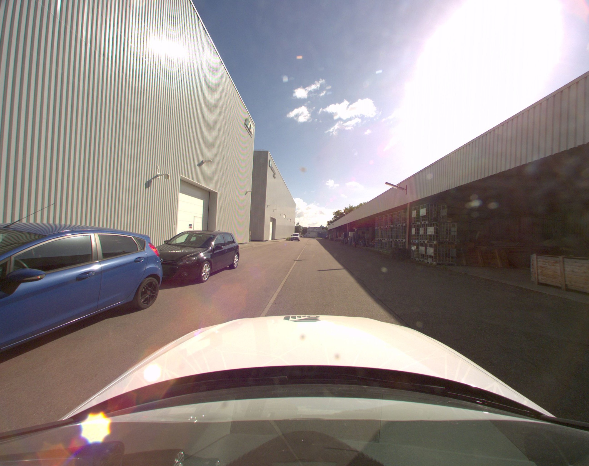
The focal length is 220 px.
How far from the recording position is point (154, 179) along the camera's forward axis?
1053 cm

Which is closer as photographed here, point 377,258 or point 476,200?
point 377,258

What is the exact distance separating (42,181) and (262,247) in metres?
15.7

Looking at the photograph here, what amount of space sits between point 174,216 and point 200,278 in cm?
750

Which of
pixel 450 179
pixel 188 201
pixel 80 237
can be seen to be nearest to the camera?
pixel 80 237

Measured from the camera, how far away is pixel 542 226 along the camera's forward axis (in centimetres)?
2013

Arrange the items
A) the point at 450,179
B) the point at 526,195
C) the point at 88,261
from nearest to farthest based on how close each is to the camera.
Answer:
the point at 88,261 < the point at 450,179 < the point at 526,195

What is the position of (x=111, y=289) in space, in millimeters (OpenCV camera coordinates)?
(-2862, 869, 3376)

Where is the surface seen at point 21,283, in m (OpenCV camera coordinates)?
(-2.87, 0.53, 2.29)

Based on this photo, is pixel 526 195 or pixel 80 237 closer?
pixel 80 237

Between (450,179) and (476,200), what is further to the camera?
(476,200)

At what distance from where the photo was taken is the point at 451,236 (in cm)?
1183

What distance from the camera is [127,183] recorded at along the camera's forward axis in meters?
9.06

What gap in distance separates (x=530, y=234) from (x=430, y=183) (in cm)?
1736

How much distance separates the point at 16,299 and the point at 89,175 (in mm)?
7188

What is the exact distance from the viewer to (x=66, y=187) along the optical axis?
22.4 feet

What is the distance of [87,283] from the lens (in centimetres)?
297

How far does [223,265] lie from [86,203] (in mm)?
5001

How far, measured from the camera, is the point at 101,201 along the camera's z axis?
26.0 ft

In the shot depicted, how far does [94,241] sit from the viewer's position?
10.6ft

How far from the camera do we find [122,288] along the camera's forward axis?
3.58 m

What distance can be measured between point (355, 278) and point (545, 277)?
5909mm

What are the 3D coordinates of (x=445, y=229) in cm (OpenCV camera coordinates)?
(864, -10, 1292)
